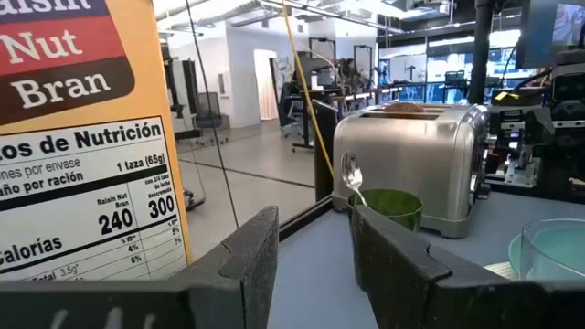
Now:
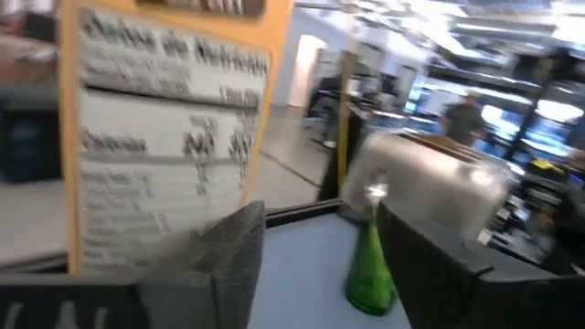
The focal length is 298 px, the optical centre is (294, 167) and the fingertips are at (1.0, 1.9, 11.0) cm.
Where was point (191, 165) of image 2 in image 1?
[116, 241]
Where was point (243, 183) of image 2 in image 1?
[179, 236]
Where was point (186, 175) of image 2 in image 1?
[115, 252]
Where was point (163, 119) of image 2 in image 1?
[69, 211]
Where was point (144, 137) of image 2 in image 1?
[56, 234]
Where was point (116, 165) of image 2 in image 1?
[35, 268]
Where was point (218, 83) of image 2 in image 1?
[114, 162]
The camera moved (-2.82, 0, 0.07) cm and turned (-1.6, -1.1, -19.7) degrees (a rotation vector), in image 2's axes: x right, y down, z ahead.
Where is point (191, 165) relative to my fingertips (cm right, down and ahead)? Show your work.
Same point in image 1: (116, 241)
Lens distortion: small
With the camera's turn undone = (116, 241) rotated by (1.6, 1.1, 19.7) degrees = (111, 169)
Parallax in x = 111 − 191 = -80 px
Pixels from centre = 111 − 294 = -183 px
Depth = (focal length × move right − pixels from centre × move ahead) / parallax = (298 × (-2.82) − (-183) × 0.07) / (-80) = (-840.36 − (-12.81)) / (-80) = -827.55 / (-80) = 10.3 cm
Right of the camera = (x − centre x) × depth / focal length = (191 − 294) × 10.3 / 298 = -3.6 cm
Down from the camera = (y − centre y) × depth / focal length = (165 − 167) × 10.3 / 298 = -0.1 cm
Offset = (right, down, depth) − fingertips = (-3.6, -0.1, 10.3) − (1.0, 1.9, 11.0) = (-4.6, -2.0, -0.7) cm
Between the fingers? no
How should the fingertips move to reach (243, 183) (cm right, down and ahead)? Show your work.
Same point in image 1: (179, 236)
Lens distortion: small
With the camera's turn undone = (179, 236) rotated by (1.6, 1.1, 19.7) degrees = (171, 186)
Parallax in x = 171 − 243 = -72 px
Pixels from centre = 171 − 294 = -123 px
Depth = (focal length × move right − pixels from centre × move ahead) / parallax = (298 × (-2.82) − (-123) × 0.07) / (-72) = (-840.36 − (-8.61)) / (-72) = -831.75 / (-72) = 11.6 cm
Right of the camera = (x − centre x) × depth / focal length = (243 − 294) × 11.6 / 298 = -2.0 cm
Down from the camera = (y − centre y) × depth / focal length = (183 − 167) × 11.6 / 298 = 0.6 cm
Offset = (right, down, depth) − fingertips = (-2.0, 0.6, 11.6) − (1.0, 1.9, 11.0) = (-3.0, -1.3, 0.6) cm
Between the fingers? maybe
